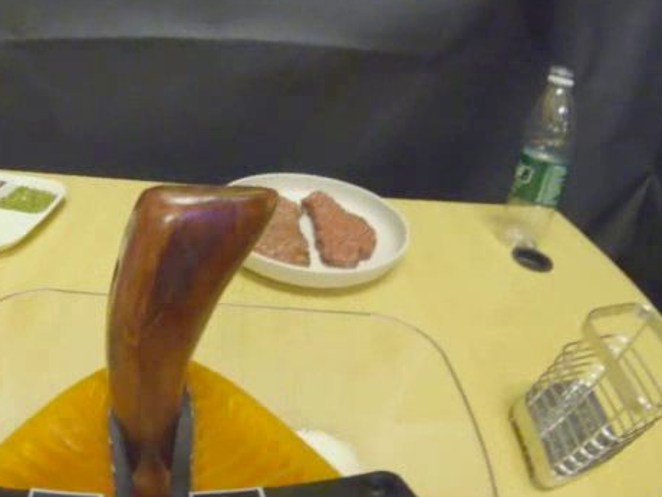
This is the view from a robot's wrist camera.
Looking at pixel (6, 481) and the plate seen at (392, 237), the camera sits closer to pixel (6, 481).
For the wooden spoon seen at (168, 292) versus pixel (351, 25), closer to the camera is the wooden spoon seen at (168, 292).
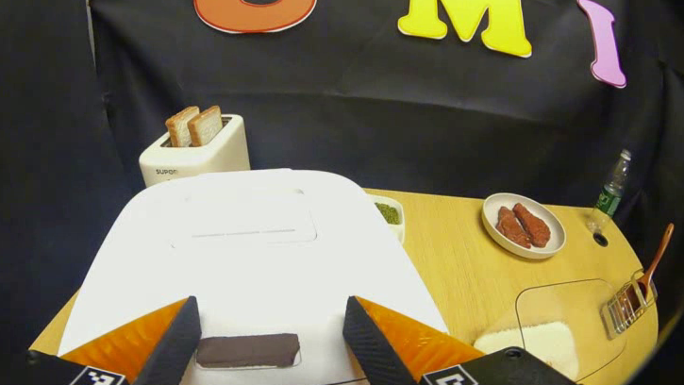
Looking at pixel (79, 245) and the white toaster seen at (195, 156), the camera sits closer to the white toaster seen at (195, 156).
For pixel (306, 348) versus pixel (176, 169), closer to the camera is pixel (306, 348).
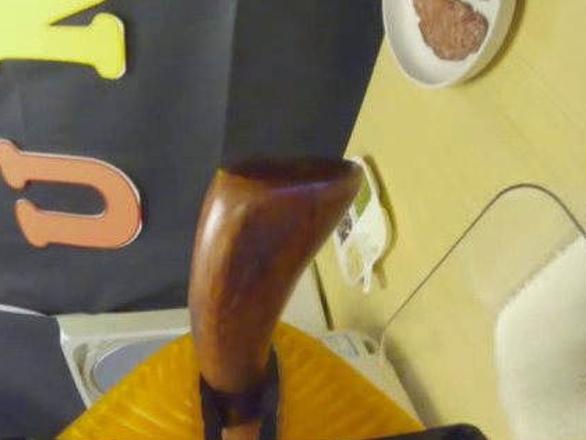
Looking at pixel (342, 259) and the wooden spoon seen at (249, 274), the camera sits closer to the wooden spoon seen at (249, 274).
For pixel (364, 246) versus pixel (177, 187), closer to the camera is pixel (364, 246).
